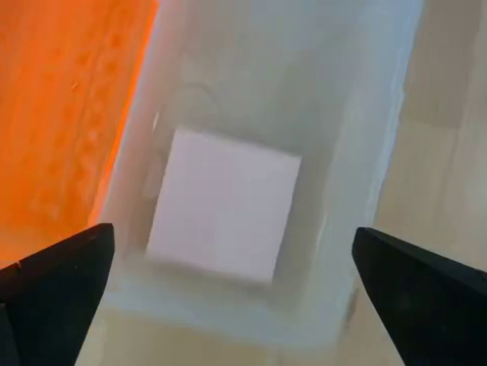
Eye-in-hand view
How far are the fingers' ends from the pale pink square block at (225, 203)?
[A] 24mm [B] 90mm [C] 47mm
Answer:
[B]
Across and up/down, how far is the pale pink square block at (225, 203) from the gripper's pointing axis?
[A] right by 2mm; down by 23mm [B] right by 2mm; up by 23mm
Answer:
[A]
